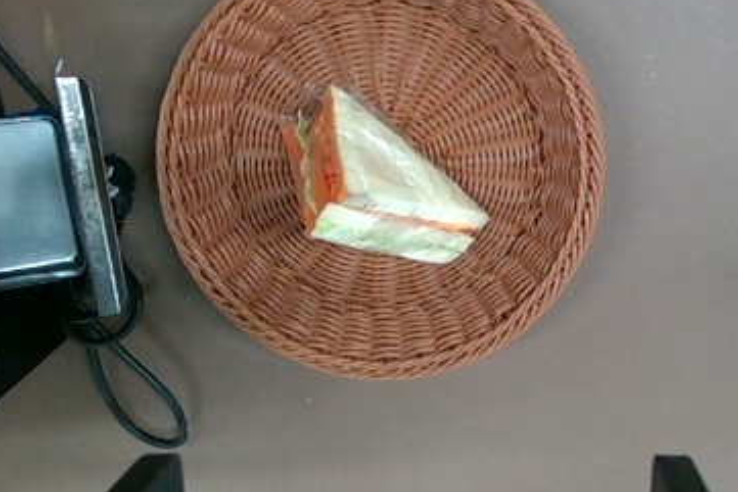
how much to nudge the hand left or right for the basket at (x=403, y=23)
left 4.0 cm
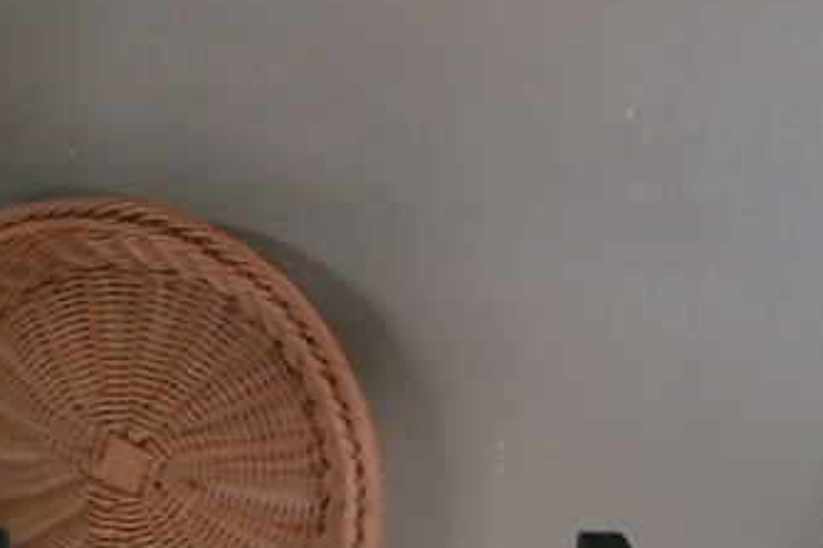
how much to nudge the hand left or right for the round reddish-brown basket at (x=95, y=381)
left 13.7 cm
